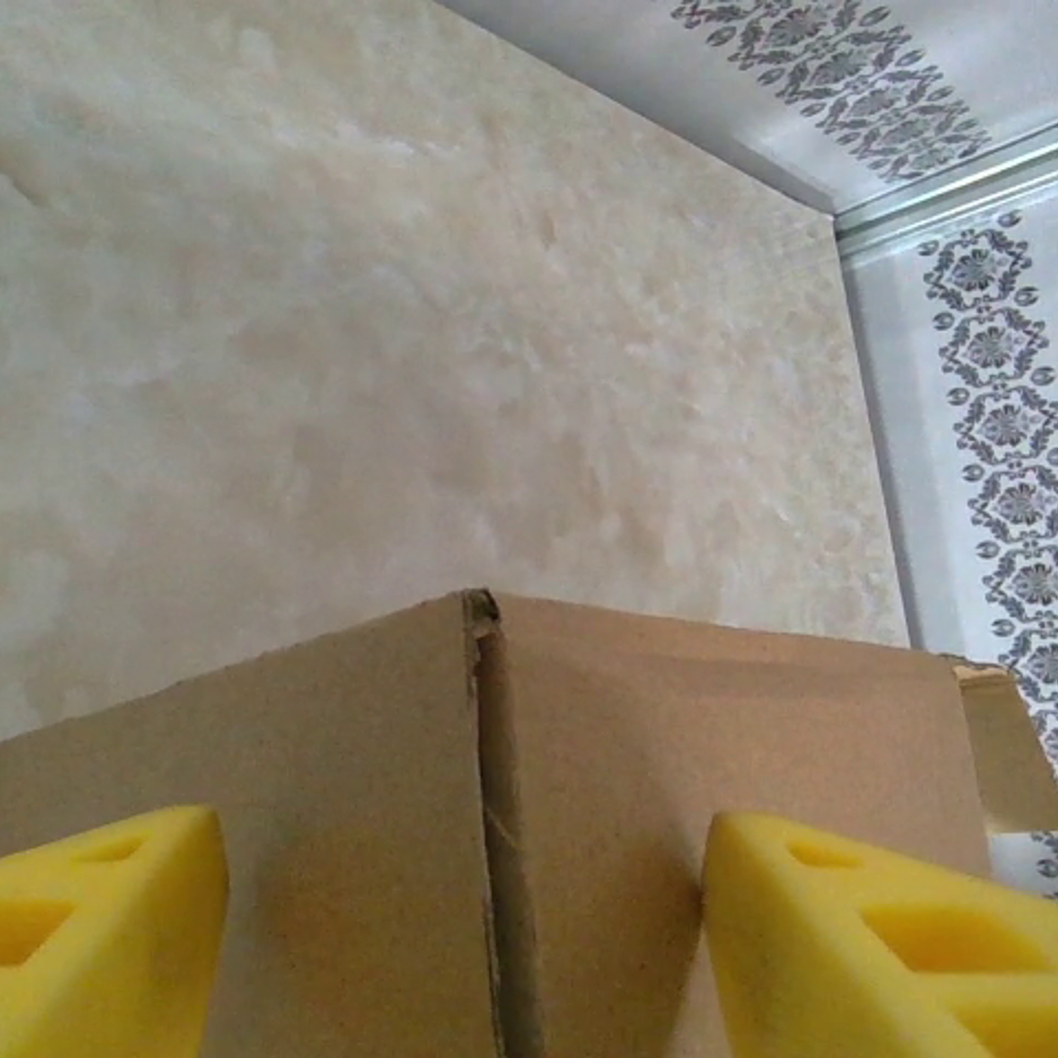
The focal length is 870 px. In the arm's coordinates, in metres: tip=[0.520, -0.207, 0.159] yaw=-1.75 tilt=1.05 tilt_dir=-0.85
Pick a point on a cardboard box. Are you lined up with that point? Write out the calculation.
Cardboard box: at (468, 787)
Where the gripper would land if lowered vertically: (464, 852)
Error right in the picture ~ -0.011 m
Error up in the picture ~ 0.007 m
Picture right, in the arm's axes = (cos(yaw), sin(yaw)) = (cos(-1.75), sin(-1.75)) = (-0.178, -0.984)
Picture up, in the arm's axes = (-sin(yaw), cos(yaw)) = (0.984, -0.178)
Move = error right * picture right + error up * picture up = -0.011 * (-0.178, -0.984) + 0.007 * (0.984, -0.178) = (0.009, 0.010) m
New position = tip + move = (0.520, -0.207) + (0.009, 0.010) = (0.529, -0.197) m
Distance to move = sqrt(0.009**2 + 0.010**2) = 0.013 m
Lined up (within 0.02 m)? 0.013 < 0.02, so yes
